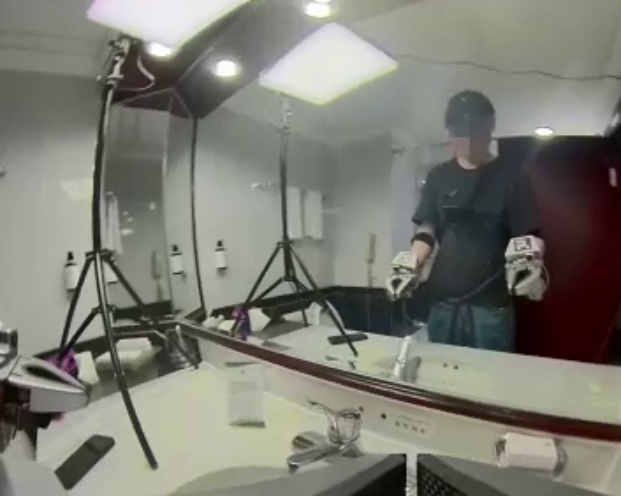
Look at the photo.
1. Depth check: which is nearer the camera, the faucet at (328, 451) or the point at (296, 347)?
the faucet at (328, 451)
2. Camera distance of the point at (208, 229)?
160 cm
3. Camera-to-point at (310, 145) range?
215 cm
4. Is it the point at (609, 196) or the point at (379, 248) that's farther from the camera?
the point at (379, 248)
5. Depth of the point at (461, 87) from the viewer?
145 cm
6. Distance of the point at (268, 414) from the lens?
58 cm
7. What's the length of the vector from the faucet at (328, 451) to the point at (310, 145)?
212 cm
